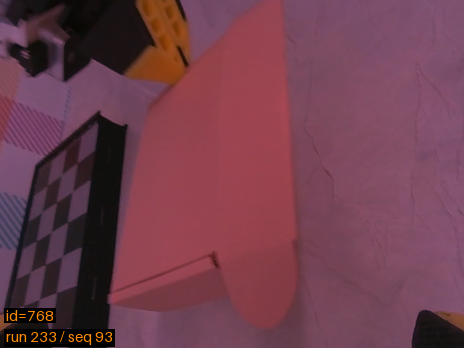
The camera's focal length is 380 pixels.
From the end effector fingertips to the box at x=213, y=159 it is 11.9 cm.
